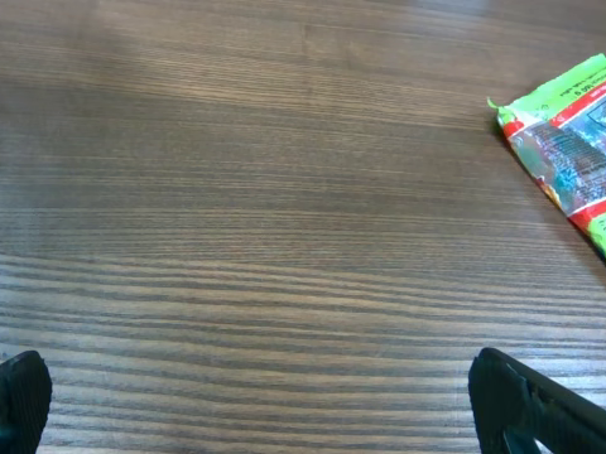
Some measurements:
[INFO] the green packet up/down offset (gripper frame): up by 9 millimeters
[INFO] required lateral move for the green packet: right
[INFO] the green packet along-axis distance ahead of gripper: 227 millimeters
